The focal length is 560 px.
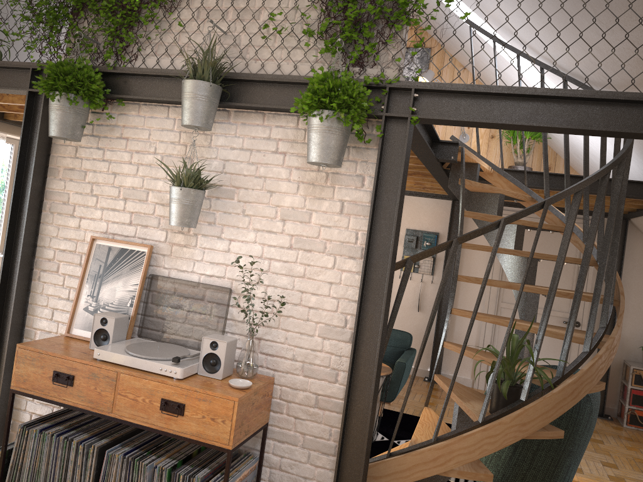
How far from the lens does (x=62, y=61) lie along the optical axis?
124 inches

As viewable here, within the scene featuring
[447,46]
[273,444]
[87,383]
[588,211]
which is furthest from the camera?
[447,46]

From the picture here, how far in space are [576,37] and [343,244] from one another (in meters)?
2.33

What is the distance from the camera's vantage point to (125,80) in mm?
3249

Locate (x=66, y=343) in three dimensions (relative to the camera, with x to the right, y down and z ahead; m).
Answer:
(-1.37, 0.68, 2.99)

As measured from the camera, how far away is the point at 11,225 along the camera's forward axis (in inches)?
134

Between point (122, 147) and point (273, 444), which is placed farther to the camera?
point (122, 147)

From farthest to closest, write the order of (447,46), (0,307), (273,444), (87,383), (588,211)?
(447,46), (588,211), (0,307), (273,444), (87,383)

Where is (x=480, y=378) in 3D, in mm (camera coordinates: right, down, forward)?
(2015, 2052, 7070)

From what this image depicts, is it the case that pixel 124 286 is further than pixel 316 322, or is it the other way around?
pixel 124 286

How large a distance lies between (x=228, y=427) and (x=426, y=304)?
17.1ft

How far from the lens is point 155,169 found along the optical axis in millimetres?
3201

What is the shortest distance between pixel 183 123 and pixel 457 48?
4887 mm

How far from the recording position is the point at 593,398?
151 inches

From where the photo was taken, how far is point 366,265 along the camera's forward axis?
274 cm

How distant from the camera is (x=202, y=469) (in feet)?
8.55

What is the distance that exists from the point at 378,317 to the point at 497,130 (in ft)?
16.8

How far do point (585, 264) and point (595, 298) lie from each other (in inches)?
9.5

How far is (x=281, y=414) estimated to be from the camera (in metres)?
2.89

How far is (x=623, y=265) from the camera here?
21.5ft

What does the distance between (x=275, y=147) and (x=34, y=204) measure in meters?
1.58

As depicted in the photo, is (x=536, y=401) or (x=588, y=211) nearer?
(x=536, y=401)

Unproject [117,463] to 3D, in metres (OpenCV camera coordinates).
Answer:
(-0.98, 1.18, 2.66)
